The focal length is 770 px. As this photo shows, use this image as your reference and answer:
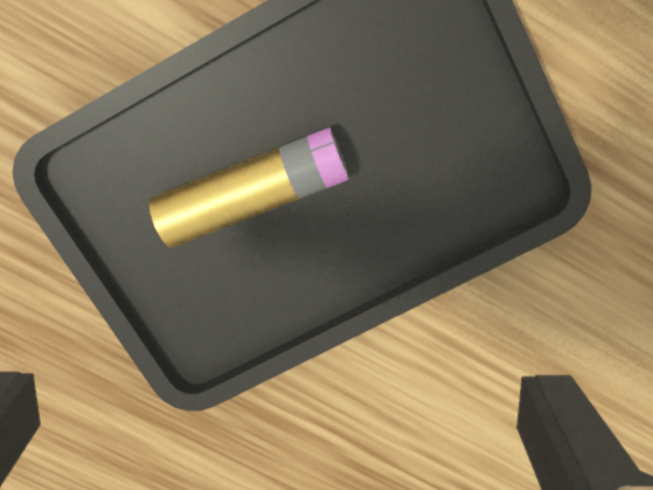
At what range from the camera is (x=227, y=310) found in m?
0.281

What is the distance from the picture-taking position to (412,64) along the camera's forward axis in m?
0.253

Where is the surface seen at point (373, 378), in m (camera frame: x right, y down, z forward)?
(0.018, 0.051, 0.293)

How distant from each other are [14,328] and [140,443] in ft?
0.216

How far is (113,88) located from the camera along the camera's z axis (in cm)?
25.8

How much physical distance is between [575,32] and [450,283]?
0.307 feet

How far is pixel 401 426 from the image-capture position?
11.81 inches

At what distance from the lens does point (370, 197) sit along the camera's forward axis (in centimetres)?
26.7

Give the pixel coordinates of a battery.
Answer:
[248,188]

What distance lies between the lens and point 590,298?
0.929 ft

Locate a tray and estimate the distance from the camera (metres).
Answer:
(340, 255), 0.274 metres

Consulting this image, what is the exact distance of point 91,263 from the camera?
268mm

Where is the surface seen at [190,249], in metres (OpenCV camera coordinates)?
(-0.048, 0.002, 0.273)

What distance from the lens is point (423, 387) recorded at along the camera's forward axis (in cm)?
29.5
